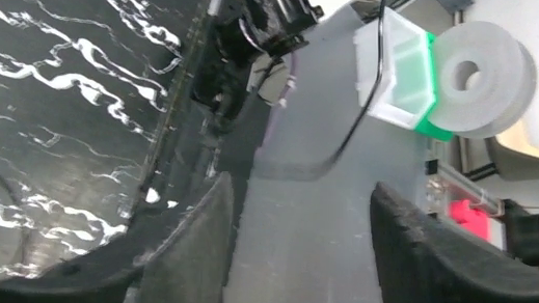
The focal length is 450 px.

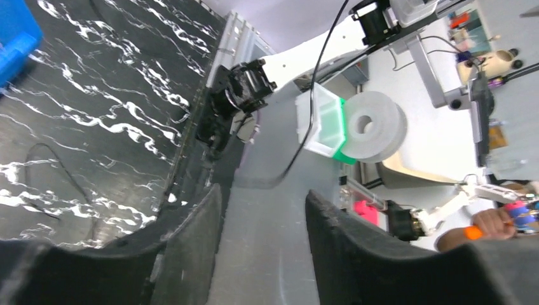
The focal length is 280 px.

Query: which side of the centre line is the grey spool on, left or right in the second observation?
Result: right
